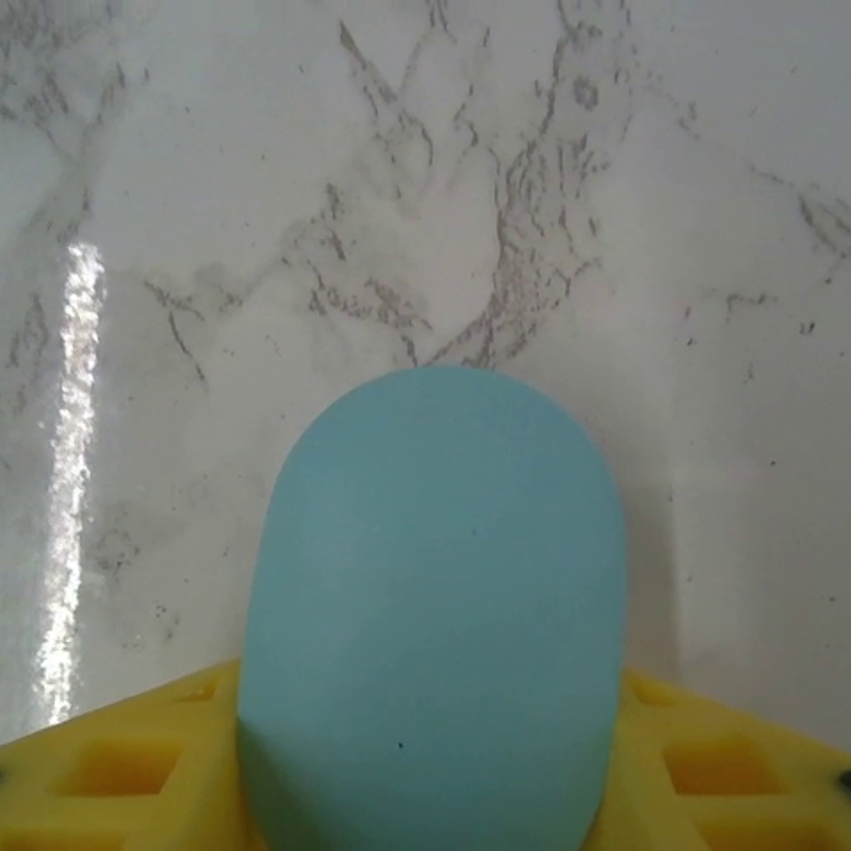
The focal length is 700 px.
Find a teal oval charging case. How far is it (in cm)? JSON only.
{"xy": [429, 678], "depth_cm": 7.1}
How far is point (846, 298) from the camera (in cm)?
10.7
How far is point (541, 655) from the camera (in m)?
0.072
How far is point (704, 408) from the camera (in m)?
0.104
